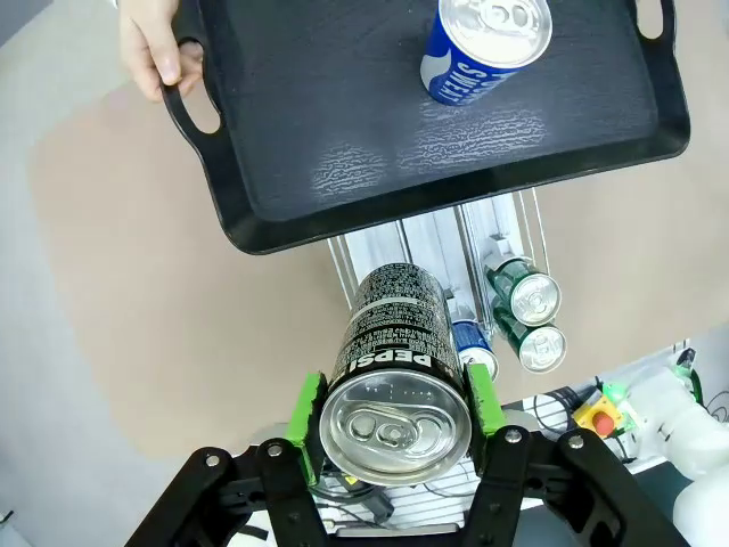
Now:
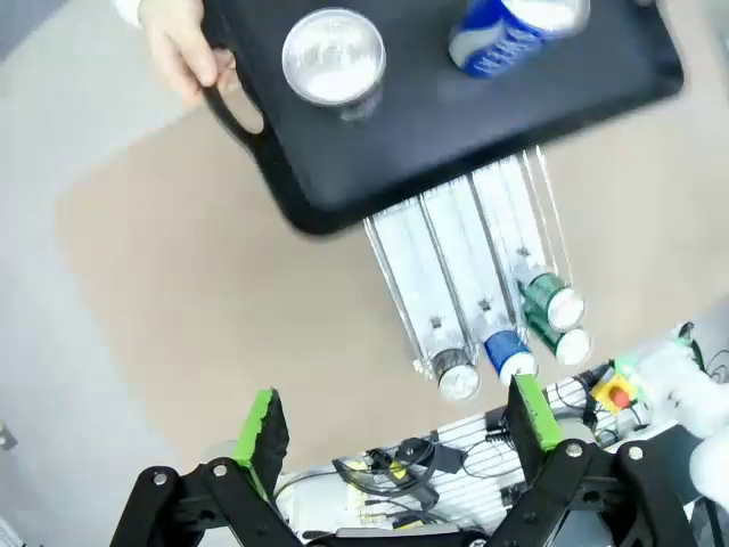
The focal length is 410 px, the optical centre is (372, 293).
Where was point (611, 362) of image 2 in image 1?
[598, 385]
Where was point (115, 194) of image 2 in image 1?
[82, 143]
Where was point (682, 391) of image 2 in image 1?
[675, 424]
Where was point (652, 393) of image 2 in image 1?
[641, 424]
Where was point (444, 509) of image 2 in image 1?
[399, 525]
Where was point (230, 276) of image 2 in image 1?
[179, 235]
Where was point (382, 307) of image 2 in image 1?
[333, 285]
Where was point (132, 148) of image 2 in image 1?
[103, 99]
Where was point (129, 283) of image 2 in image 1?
[85, 235]
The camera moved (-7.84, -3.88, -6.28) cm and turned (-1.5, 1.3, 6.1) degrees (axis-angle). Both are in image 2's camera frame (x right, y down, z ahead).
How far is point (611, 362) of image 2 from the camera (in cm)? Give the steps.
Match in image 1: (598, 385)
Lens distortion: too large to triangulate
Depth ≈ 78.9 cm
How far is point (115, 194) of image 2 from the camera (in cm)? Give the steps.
Match in image 1: (82, 143)
Lens distortion: too large to triangulate
Depth ≈ 53.3 cm
